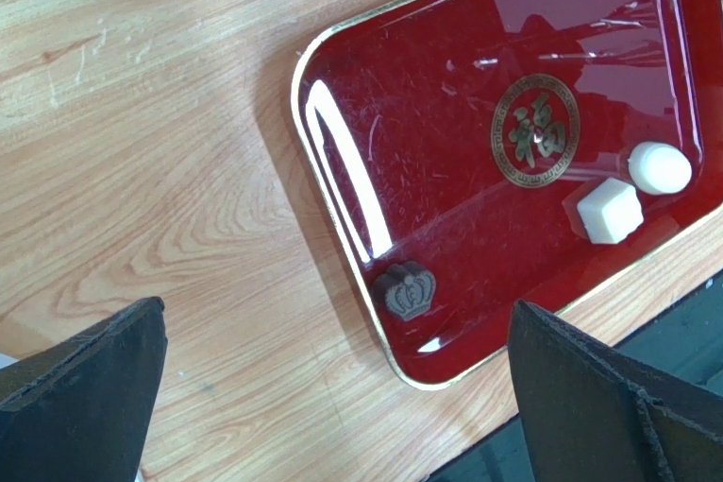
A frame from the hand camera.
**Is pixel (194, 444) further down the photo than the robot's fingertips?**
yes

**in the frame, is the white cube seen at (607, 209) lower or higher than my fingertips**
higher

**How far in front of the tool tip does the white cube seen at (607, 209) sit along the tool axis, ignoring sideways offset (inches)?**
5.1

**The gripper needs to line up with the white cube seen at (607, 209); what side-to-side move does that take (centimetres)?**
right by 13.4

